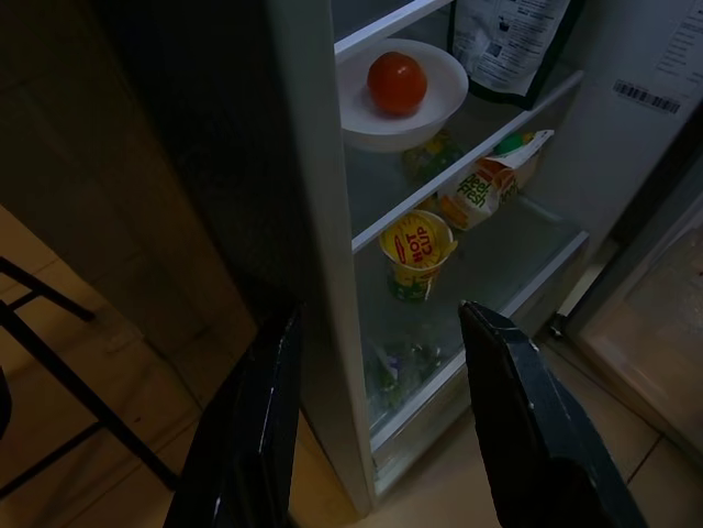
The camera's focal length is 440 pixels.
camera range to the point at (427, 444): 0.76 m
camera proximity the point at (444, 353) vs the point at (491, 102): the point at (491, 102)
the point at (165, 343) / the white bowl at (401, 92) distance: 0.77 m
nearer of the point at (404, 76) and the point at (165, 343): the point at (404, 76)
the white bowl at (401, 92) depth value: 0.45 m
camera depth of the point at (558, 127): 0.60 m
depth of the point at (462, 45): 0.49 m
3D distance between the point at (427, 444) and the point at (462, 45): 0.61 m
